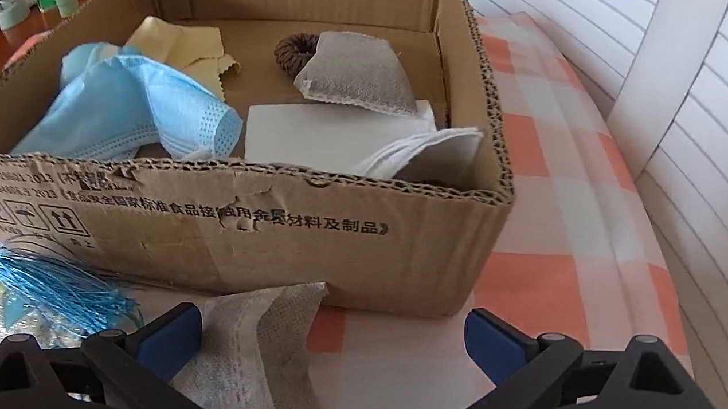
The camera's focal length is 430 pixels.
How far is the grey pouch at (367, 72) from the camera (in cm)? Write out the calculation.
True size ≈ 5.4 cm
Opposite edges: (308, 61), (408, 80)
Apparent size = √((408 − 308)² + (80 − 61)²) = 102 px
Depth = focal length × true size / apparent size = 430 × 5.4 / 102 = 22.8 cm
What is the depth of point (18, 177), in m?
0.129
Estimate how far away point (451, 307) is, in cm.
16.1
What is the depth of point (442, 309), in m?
0.162
